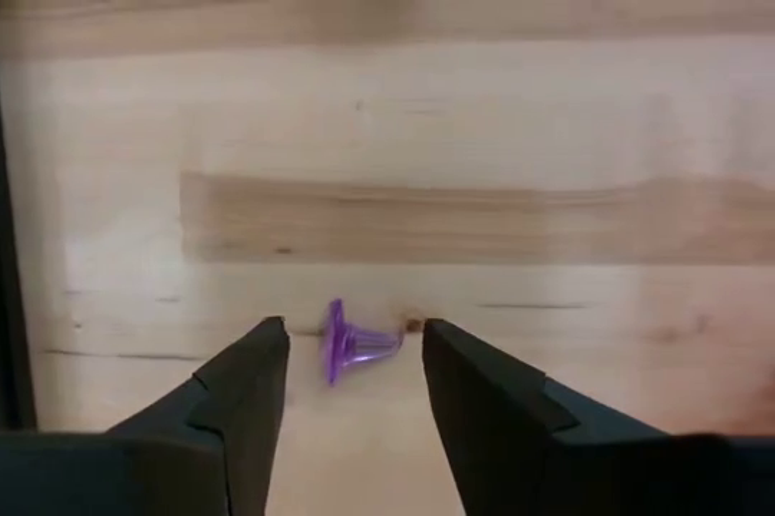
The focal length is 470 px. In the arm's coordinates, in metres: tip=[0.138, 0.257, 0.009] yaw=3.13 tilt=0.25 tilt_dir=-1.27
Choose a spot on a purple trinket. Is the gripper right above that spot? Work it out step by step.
Purple trinket: pixel (356, 346)
Going straight down, the gripper lands at: (361, 323)
Offset right in the image ≈ -0.001 m
Offset up in the image ≈ -0.007 m
Image right, in the arm's axes = (cos(yaw), sin(yaw)) = (cos(3.13), sin(3.13)) = (-1.000, 0.012)
Image up, in the arm's axes = (-sin(yaw), cos(yaw)) = (-0.012, -1.000)
Move = offset right × image right + offset up × image up = -0.001 × (-1.000, 0.012) + (-0.007) × (-0.012, -1.000) = (0.001, 0.007) m
Goal = tip + move = (0.138, 0.257) + (0.001, 0.007) = (0.139, 0.264) m
Distance to move = √(0.001² + 0.007²) = 0.007 m
Lined up (within 0.02 m)? 0.007 < 0.02, so yes
